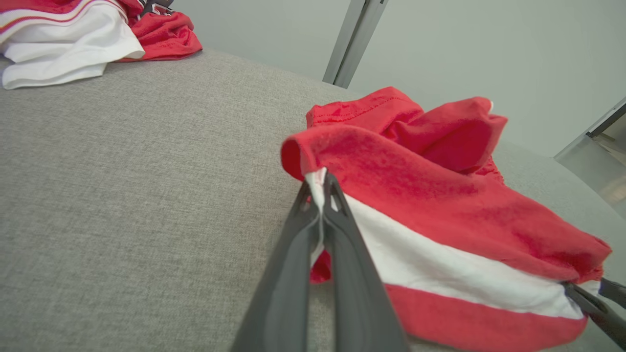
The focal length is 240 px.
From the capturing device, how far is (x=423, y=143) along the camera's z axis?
0.176m

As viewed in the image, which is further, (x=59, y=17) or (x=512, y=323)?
(x=59, y=17)

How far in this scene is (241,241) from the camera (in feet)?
0.458

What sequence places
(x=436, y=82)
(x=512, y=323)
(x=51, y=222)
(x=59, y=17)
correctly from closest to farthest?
(x=51, y=222)
(x=512, y=323)
(x=59, y=17)
(x=436, y=82)

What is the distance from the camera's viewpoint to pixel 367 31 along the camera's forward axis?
57.6 centimetres

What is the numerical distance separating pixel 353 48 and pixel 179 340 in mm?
652

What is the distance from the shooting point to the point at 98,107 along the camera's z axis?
6.82 inches

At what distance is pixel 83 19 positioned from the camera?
201mm

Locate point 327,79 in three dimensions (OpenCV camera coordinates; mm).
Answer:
(42, -243, 657)

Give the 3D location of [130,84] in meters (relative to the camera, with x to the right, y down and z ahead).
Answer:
(-0.159, -0.073, 0.203)

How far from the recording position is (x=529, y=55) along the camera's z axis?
63.6cm

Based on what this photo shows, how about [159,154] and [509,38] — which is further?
[509,38]

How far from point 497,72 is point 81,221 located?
2.960 feet

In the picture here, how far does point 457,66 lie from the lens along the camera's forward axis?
647 mm

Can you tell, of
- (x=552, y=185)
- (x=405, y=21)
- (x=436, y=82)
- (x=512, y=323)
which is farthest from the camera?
(x=436, y=82)

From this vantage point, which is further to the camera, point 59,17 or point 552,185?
point 552,185

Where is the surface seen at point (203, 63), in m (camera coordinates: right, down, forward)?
(-0.126, -0.121, 0.273)

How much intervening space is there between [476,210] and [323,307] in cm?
12.7

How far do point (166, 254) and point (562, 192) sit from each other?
52.7 centimetres

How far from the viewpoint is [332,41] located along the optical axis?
0.585 meters

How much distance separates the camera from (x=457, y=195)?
16.9 cm

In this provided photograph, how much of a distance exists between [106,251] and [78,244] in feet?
0.045
